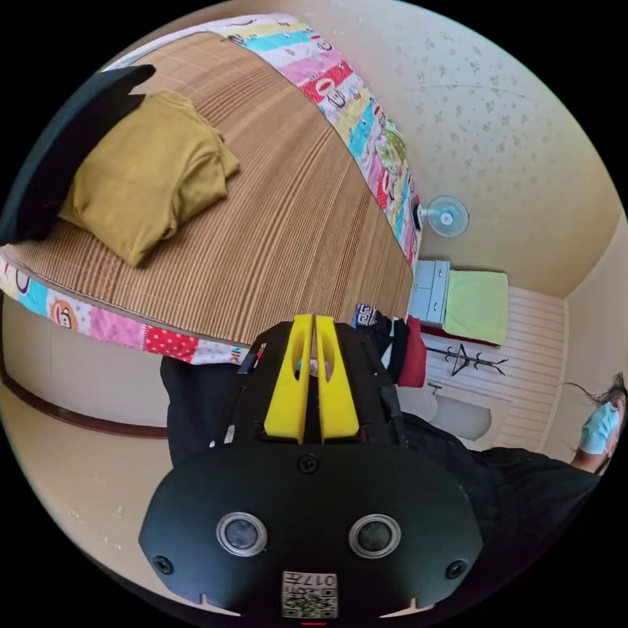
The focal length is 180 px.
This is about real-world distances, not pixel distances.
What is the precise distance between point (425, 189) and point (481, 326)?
5.841 feet

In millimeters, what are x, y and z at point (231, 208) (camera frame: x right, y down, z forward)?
(-202, -264, 356)

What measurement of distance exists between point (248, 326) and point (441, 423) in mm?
2830

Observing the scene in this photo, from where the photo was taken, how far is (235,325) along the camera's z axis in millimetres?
431

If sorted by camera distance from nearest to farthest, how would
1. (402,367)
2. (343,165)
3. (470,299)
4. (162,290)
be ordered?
(162,290), (343,165), (402,367), (470,299)

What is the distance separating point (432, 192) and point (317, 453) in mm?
2107

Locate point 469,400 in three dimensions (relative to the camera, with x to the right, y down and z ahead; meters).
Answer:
(2.007, 1.041, 1.815)

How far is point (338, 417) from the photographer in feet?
0.217

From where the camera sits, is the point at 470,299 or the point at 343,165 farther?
the point at 470,299

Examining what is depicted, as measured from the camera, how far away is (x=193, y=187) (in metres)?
0.254

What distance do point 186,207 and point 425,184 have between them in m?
1.912

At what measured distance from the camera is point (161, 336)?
304 mm

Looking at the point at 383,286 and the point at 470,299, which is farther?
the point at 470,299

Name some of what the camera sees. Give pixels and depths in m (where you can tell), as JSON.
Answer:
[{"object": "black long sleeve", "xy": [72, 137]}, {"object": "bed", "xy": [288, 216], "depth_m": 0.482}]

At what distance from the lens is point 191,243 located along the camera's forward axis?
315 mm

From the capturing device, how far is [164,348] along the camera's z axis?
319mm

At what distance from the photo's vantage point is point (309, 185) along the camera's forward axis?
1.677ft

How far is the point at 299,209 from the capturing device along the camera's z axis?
50.6 cm
